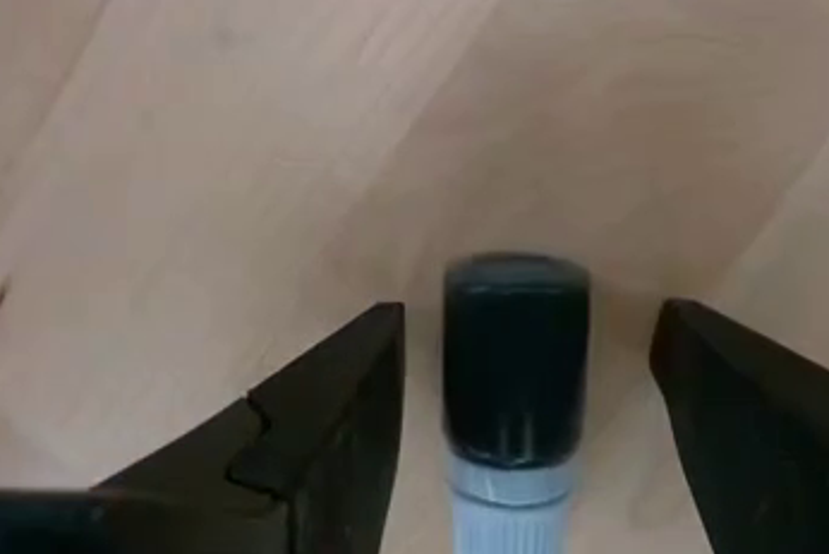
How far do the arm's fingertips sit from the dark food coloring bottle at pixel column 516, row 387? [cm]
1.7

